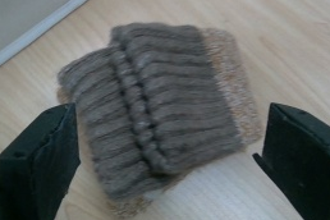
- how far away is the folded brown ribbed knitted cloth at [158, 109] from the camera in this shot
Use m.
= 0.14
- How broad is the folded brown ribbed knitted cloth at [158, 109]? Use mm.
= 82
